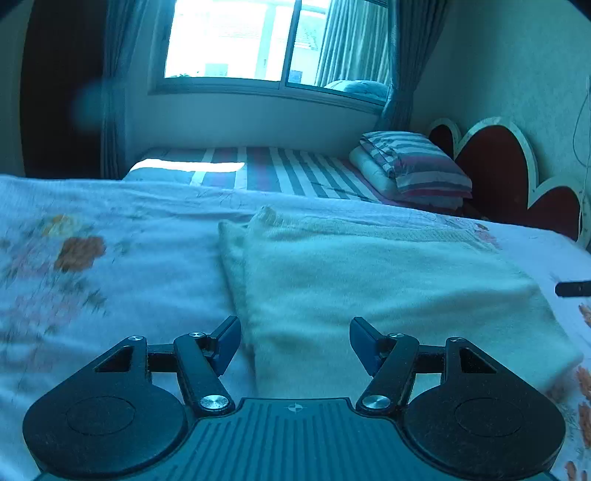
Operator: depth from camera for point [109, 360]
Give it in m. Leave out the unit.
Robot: 0.073
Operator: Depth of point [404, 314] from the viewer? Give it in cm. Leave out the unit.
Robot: 21.4
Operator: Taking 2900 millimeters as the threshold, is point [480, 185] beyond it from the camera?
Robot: No
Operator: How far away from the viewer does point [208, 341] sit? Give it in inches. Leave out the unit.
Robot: 4.0
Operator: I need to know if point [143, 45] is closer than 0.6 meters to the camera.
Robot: No
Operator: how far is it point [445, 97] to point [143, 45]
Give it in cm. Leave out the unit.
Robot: 215.0
